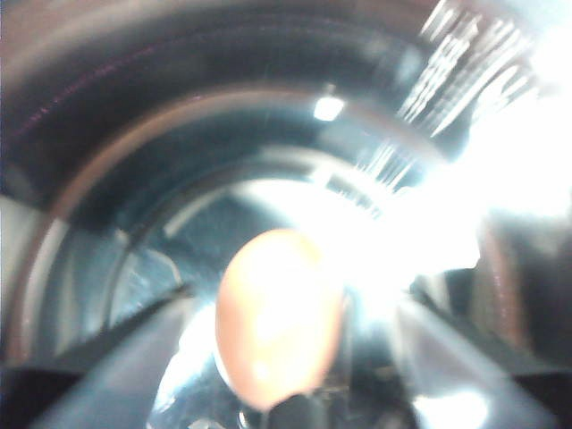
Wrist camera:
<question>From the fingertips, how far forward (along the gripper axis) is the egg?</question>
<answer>1.0cm.</answer>
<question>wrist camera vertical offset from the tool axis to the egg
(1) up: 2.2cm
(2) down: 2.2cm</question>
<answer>2</answer>
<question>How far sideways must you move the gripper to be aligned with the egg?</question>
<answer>Left: 0.5cm.</answer>
